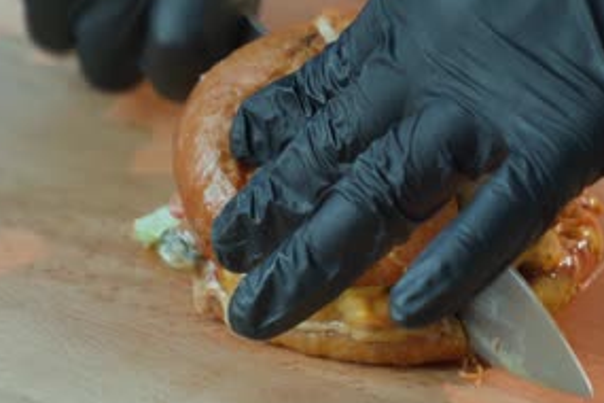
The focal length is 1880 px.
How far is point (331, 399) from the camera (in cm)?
51.3
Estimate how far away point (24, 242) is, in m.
0.56
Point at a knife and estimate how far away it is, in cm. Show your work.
Pixel: (522, 336)
Endpoints: (475, 295), (590, 397)
Apparent span = √((590 − 475)² + (397 − 295)²) = 154 px
Actual span ≈ 4.1 cm
Depth = focal length × actual span / apparent span = 1880 × 4.1 / 154 = 50.1 cm
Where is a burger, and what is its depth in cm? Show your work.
Pixel: (371, 291)
Endpoints: (176, 155), (558, 312)
Apparent span = √((558 − 176)² + (312 − 155)²) = 413 px
Actual span ≈ 11.7 cm
Depth = focal length × actual span / apparent span = 1880 × 11.7 / 413 = 53.3 cm
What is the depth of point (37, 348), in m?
0.52
